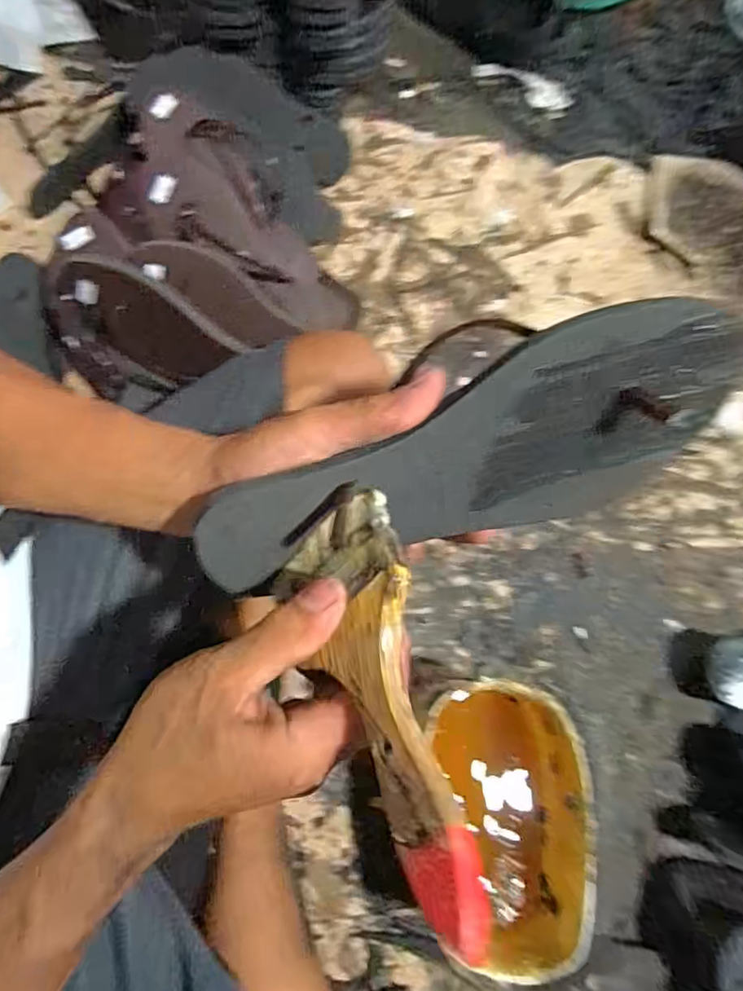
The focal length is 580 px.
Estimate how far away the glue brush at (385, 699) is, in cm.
22.7
